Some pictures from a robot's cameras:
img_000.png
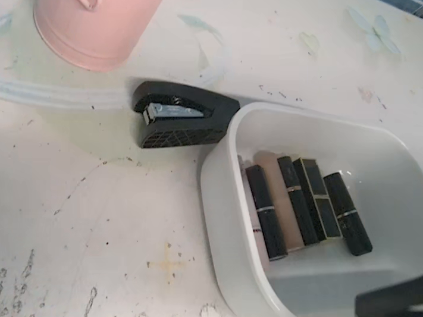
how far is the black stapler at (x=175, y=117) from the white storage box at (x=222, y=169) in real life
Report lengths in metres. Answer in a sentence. Measured point to point, the white storage box at (x=222, y=169) and the black stapler at (x=175, y=117) are 0.064 m apart.
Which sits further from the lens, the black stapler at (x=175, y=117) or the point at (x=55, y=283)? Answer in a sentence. Between the point at (x=55, y=283) and the black stapler at (x=175, y=117), the object deeper in the scene is the black stapler at (x=175, y=117).
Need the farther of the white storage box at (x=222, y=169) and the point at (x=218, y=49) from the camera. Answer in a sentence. Measured from the camera, the farther of the white storage box at (x=222, y=169) and the point at (x=218, y=49) is the point at (x=218, y=49).
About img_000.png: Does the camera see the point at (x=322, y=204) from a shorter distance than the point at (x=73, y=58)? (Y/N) N
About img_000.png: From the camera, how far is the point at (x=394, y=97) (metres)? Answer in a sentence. The estimated depth of the point at (x=394, y=97) from the camera is 0.614 m.
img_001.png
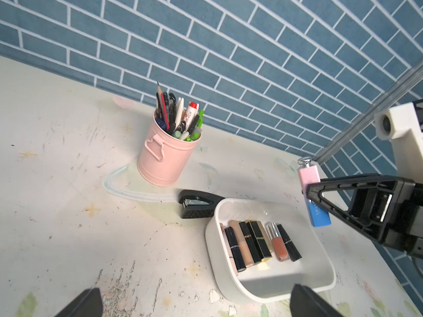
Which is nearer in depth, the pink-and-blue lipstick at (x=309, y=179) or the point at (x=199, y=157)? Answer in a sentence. Between the pink-and-blue lipstick at (x=309, y=179) and the point at (x=199, y=157), the lens is nearest to the pink-and-blue lipstick at (x=309, y=179).
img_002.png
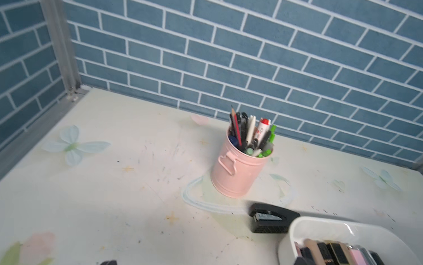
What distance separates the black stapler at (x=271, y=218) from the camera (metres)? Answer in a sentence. The black stapler at (x=271, y=218) is at a depth of 0.345 m.
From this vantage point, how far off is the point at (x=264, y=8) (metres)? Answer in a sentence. From the lens, the point at (x=264, y=8) is about 0.463 m away.
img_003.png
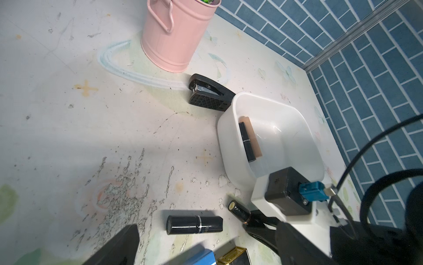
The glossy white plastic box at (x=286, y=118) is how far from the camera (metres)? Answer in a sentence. The camera sees the glossy white plastic box at (x=286, y=118) at a depth of 0.362 m.
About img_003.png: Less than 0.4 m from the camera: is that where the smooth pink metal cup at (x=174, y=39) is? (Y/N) Y
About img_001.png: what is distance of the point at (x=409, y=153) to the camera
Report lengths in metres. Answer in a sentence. The distance from the camera to the point at (x=409, y=153) is 0.226 m.
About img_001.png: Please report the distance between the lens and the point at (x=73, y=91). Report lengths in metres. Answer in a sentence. The picture puts the point at (x=73, y=91) at a depth of 0.454 m.
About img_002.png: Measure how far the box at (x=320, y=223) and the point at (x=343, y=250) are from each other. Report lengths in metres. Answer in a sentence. The direct distance between the box at (x=320, y=223) and the point at (x=343, y=250) works out to 0.067 m.
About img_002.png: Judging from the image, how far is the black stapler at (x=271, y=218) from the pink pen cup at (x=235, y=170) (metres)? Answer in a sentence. As the crow flies, the black stapler at (x=271, y=218) to the pink pen cup at (x=235, y=170) is 0.111 m.
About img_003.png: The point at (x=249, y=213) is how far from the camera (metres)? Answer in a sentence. The picture puts the point at (x=249, y=213) at a depth of 0.233 m.
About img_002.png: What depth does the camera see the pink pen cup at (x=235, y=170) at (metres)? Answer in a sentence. The distance between the camera and the pink pen cup at (x=235, y=170) comes out to 0.334 m.
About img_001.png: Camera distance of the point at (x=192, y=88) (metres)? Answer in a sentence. The point at (x=192, y=88) appears at a camera distance of 0.603 m.
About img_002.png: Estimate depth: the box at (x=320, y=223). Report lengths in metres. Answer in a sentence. From the lens, the box at (x=320, y=223) is about 0.315 m away.
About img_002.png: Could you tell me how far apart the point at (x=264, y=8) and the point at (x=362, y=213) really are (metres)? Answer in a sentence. The distance of the point at (x=264, y=8) from the point at (x=362, y=213) is about 0.510 m.
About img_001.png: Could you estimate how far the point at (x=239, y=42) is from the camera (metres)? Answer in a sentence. The distance between the camera and the point at (x=239, y=42) comes out to 0.548 m.
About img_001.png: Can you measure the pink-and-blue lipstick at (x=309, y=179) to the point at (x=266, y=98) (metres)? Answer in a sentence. The distance separating the pink-and-blue lipstick at (x=309, y=179) and the point at (x=266, y=98) is roughly 0.479 m.
